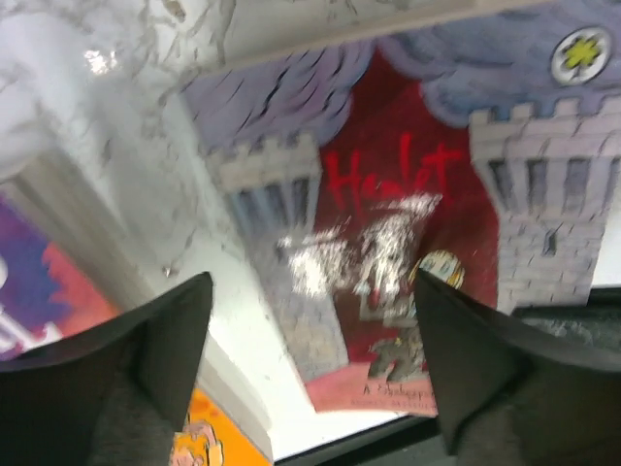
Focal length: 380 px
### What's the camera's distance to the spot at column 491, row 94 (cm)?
Around 11.0 centimeters.

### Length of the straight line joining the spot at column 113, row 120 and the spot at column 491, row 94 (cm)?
Straight line: 12.1 centimeters.

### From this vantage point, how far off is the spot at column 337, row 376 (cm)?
About 20.6 centimeters.

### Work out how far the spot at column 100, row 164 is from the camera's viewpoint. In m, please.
About 0.133 meters from the camera.

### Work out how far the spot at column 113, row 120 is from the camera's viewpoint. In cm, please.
I'd estimate 12.8 centimeters.

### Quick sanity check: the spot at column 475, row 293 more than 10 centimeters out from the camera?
Yes

